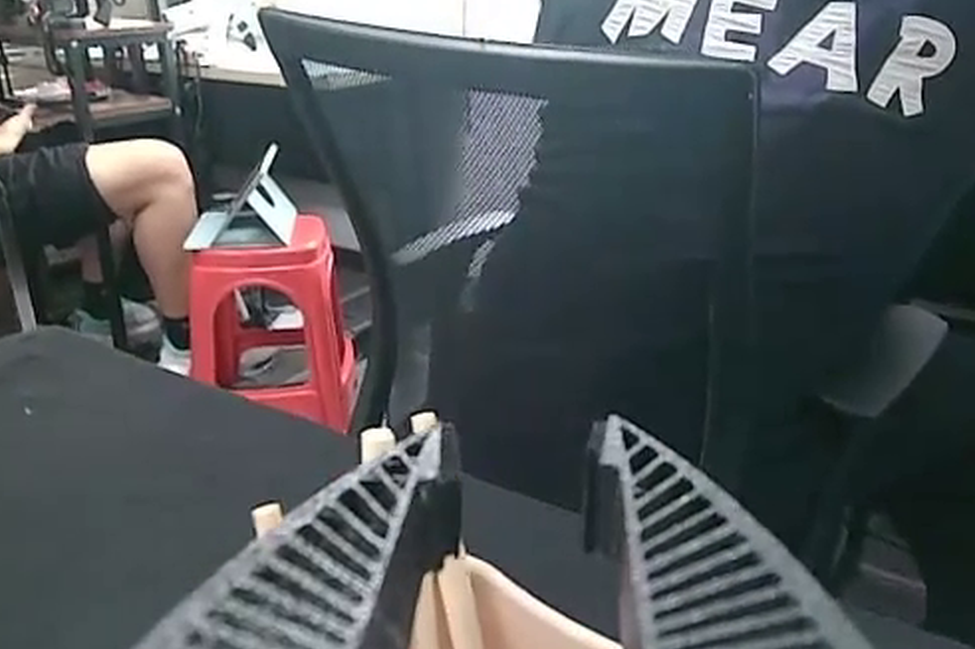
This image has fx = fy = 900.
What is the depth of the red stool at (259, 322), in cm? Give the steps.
True span ≈ 25.9 cm
Edges: (191, 322), (342, 322)
Apparent span = 342 - 191 = 151 px
Depth = focal length · true span / apparent span = 900 · 25.9 / 151 = 154.4 cm
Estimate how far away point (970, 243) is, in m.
1.34
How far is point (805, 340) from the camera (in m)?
0.72
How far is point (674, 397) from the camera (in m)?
0.68
